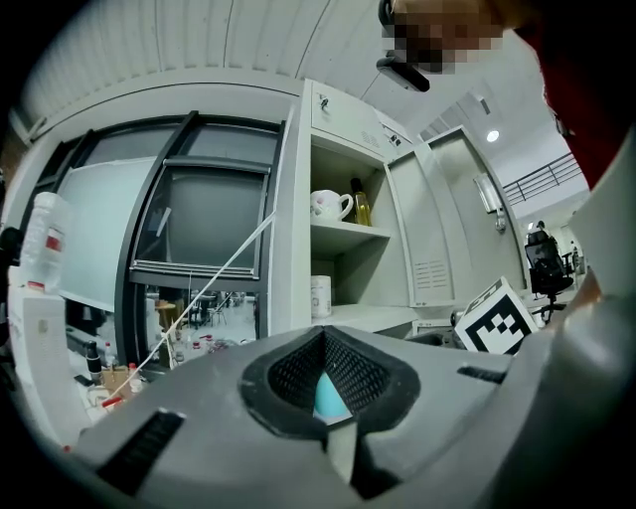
### Find the distance between the spot at x=315, y=374 and the camera. [inches]
3.5 inches

### Identify the one closer to the camera: the spot at x=276, y=340 or the spot at x=292, y=185.
The spot at x=276, y=340

### Tell me if the spot at x=249, y=176 is nearer to the camera than 94 inches.
Yes

### What's the extra depth of the spot at x=194, y=339 beyond the spot at x=296, y=288? [inches]
30.9 inches

### What is the distance between the camera and the spot at x=321, y=253? [inches]
24.4 inches

### distance from the spot at x=249, y=176 to the spot at x=276, y=340? [inches]
50.3 inches

